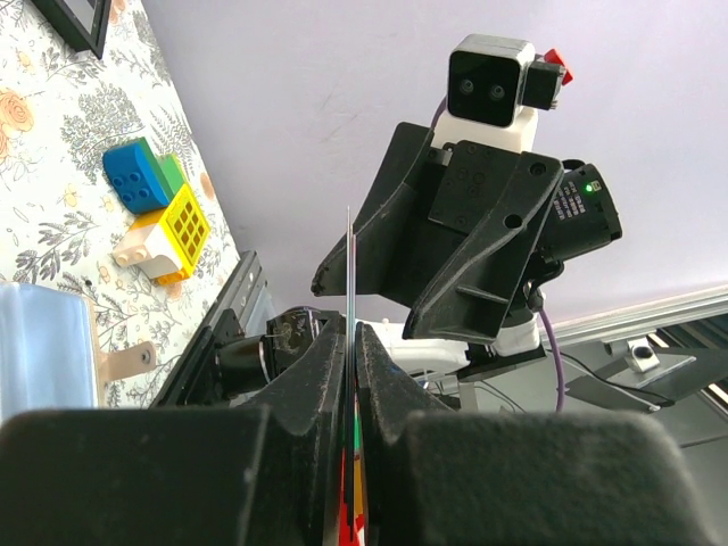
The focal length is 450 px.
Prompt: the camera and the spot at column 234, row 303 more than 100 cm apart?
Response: no

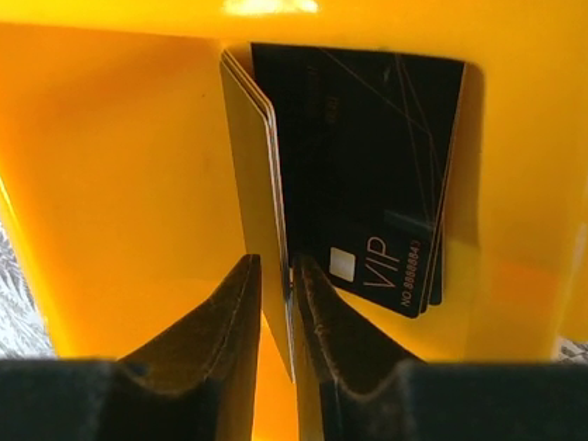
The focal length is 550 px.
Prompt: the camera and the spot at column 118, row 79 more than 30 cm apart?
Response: no

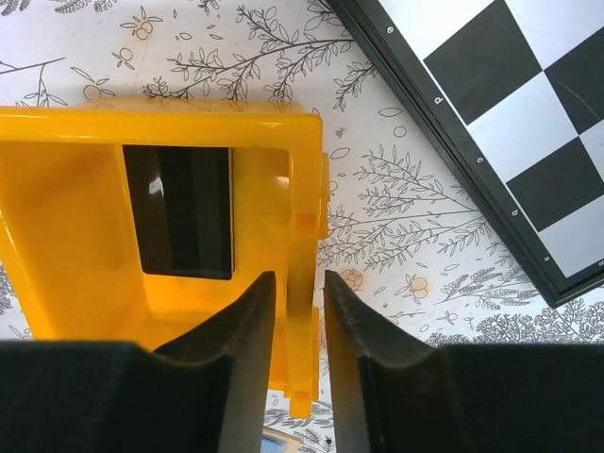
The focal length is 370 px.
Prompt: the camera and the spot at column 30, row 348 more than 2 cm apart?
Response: yes

